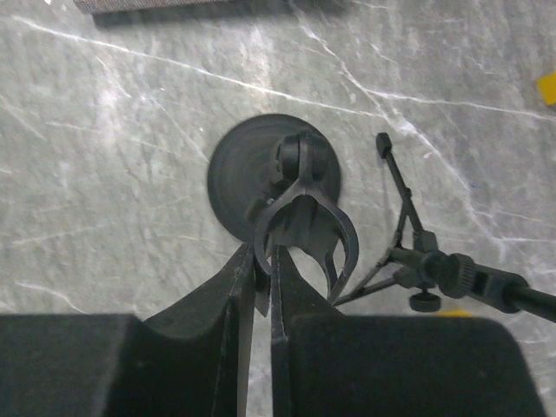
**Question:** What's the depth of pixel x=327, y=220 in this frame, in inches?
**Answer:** 6.1 in

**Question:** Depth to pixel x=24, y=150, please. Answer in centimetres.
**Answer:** 31.8 cm

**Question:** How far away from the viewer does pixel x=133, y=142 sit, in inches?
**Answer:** 12.7 in

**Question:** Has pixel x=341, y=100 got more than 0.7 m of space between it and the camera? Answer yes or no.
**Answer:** no

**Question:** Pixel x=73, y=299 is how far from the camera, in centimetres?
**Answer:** 32.2 cm

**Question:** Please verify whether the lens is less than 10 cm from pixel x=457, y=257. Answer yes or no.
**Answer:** no

